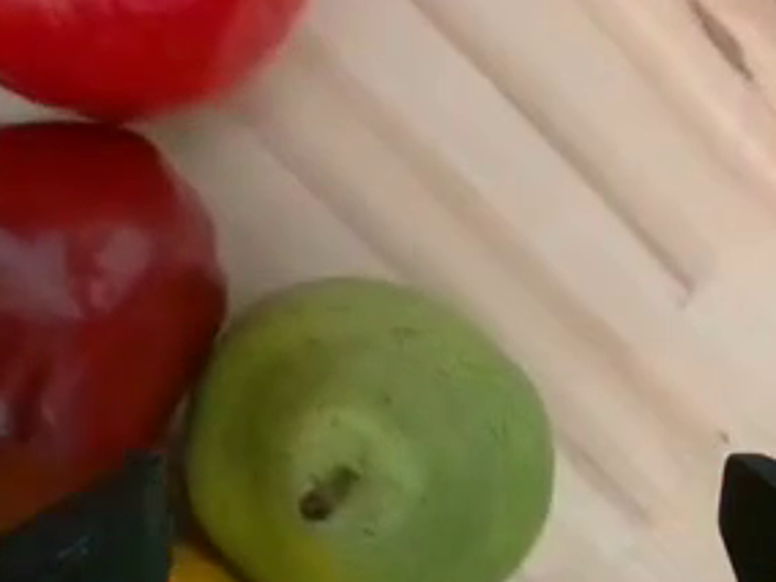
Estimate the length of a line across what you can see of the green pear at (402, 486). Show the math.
Physical size: about 7.5 cm
Edge pixels: (222, 337), (509, 576)
Size in pixels = sqrt((509 - 222)^2 + (576 - 337)^2) = 373 px
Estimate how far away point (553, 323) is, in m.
0.23
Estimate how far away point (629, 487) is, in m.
0.23
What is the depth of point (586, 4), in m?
0.22
